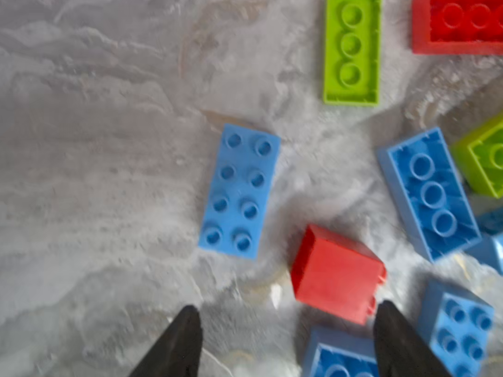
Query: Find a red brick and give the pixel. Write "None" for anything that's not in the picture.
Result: x=336, y=272
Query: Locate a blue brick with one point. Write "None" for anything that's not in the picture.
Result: x=241, y=190
